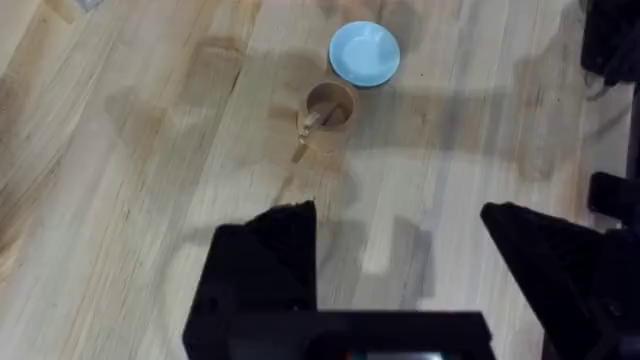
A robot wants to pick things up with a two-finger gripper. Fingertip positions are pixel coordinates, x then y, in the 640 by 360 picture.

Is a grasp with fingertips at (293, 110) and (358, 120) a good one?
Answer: Yes

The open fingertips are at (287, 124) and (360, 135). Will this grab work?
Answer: Yes

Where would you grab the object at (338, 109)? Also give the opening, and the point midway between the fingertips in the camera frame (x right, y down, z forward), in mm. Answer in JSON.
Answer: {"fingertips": [[289, 108], [362, 128]], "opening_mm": 76, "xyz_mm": [9, -65, 364]}

